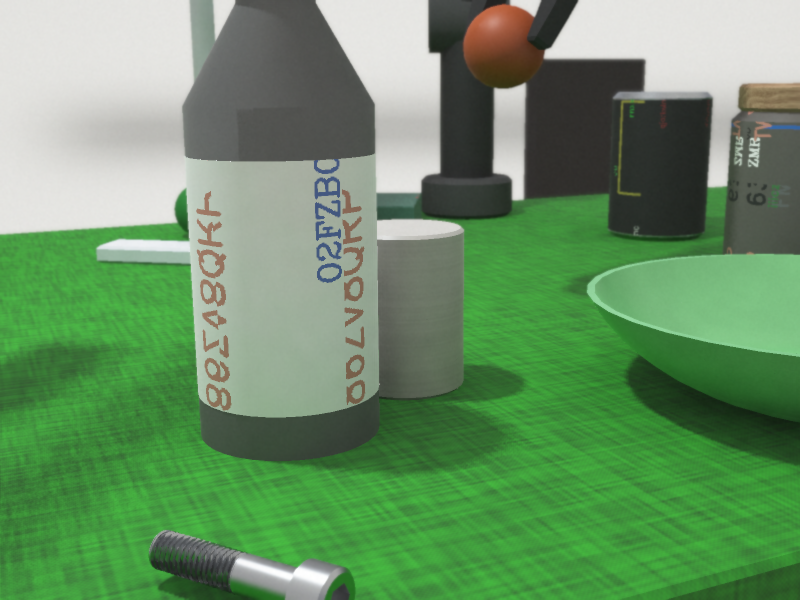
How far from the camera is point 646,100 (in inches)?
27.69

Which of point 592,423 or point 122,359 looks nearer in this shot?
point 592,423

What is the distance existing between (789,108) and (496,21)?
0.162 m

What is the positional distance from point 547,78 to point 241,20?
222.7cm

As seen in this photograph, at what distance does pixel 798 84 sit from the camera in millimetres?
501

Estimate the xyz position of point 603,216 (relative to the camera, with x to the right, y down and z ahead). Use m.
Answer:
(0.183, -0.075, 0.862)

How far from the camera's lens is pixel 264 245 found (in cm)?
29.6

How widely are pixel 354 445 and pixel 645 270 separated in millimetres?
182

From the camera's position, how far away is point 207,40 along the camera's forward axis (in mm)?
617

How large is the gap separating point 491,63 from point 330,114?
0.710ft

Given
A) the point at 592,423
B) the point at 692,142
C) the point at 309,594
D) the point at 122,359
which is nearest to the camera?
the point at 309,594

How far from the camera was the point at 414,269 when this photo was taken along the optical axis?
0.358 m

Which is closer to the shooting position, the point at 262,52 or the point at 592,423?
the point at 262,52

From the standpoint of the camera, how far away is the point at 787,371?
29.6 centimetres

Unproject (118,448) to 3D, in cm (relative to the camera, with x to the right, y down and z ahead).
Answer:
(-9.5, 5.0, 32.4)

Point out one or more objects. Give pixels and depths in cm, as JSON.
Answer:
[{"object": "bolt", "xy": [248, 571], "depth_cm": 21.9}, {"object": "cylinder", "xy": [420, 308], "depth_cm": 36.1}]

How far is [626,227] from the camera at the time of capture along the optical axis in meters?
0.732

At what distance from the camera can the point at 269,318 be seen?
30.1 centimetres
